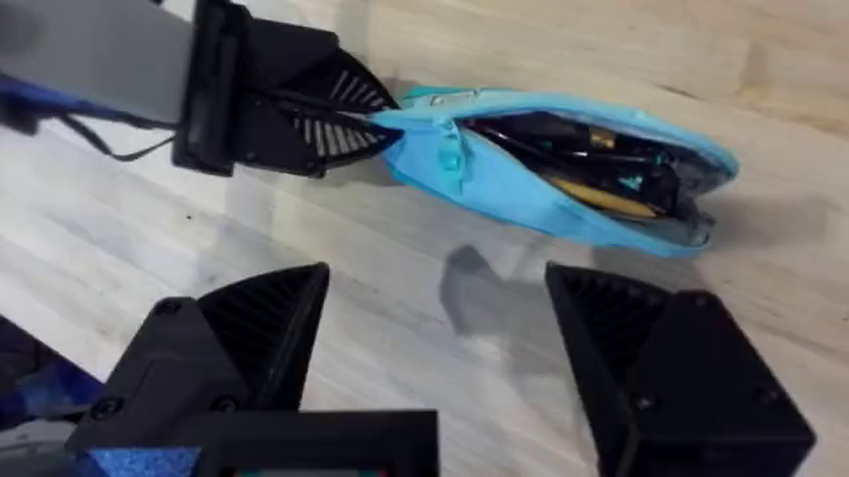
Ignore everything else; how wide is the bag at (443, 159)? In cm, please. Return JSON. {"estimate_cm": 8.3}
Can you tell how far the bag at (443, 159) is from the camera? In cm, please. Return JSON. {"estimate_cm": 29.7}
Check the length of the bag at (443, 159). In cm, please. Return JSON. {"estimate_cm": 21.4}
